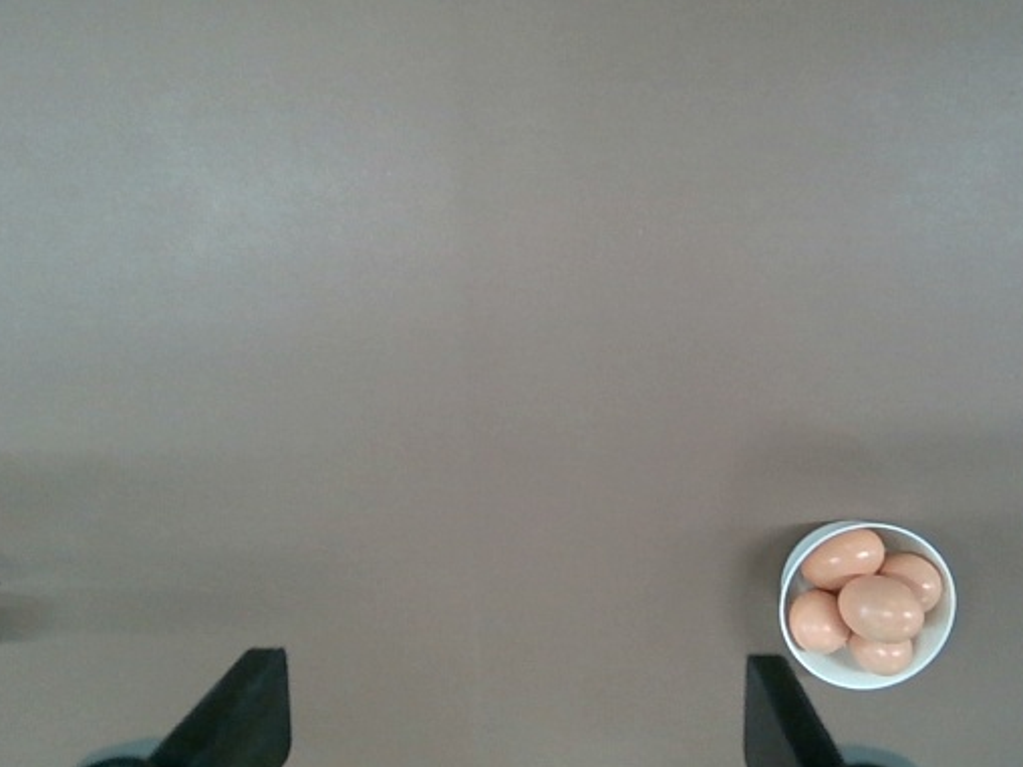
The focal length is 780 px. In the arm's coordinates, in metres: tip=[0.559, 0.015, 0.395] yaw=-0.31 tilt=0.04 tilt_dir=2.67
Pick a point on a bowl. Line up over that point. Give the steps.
Bowl: at (836, 667)
Where the gripper would land: (574, 409)
Error right in the image ≈ 0.181 m
Error up in the image ≈ -0.179 m
Image right, in the arm's axes = (cos(yaw), sin(yaw)) = (cos(-0.31), sin(-0.31)) = (0.952, -0.305)
Image up, in the arm's axes = (-sin(yaw), cos(yaw)) = (0.305, 0.952)
Move = error right × image right + error up × image up = 0.181 × (0.952, -0.305) + (-0.179) × (0.305, 0.952) = (0.118, -0.226) m
Target = tip + move = (0.559, 0.015) + (0.118, -0.226) = (0.677, -0.211) m
Length of the move = √(0.118² + (-0.226)²) = 0.255 m
Lined up already (within 0.02 m)? 0.255 ≥ 0.02, so no
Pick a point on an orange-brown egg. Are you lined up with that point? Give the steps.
Orange-brown egg: at (818, 627)
Where the gripper would land: (574, 409)
Error right in the image ≈ 0.165 m
Error up in the image ≈ -0.145 m
Image right, in the arm's axes = (cos(yaw), sin(yaw)) = (cos(-0.31), sin(-0.31)) = (0.952, -0.305)
Image up, in the arm's axes = (-sin(yaw), cos(yaw)) = (0.305, 0.952)
Move = error right × image right + error up × image up = 0.165 × (0.952, -0.305) + (-0.145) × (0.305, 0.952) = (0.113, -0.188) m
Target = tip + move = (0.559, 0.015) + (0.113, -0.188) = (0.672, -0.173) m
Length of the move = √(0.113² + (-0.188)²) = 0.219 m
Lined up (within 0.02 m)? 0.219 ≥ 0.02, so no
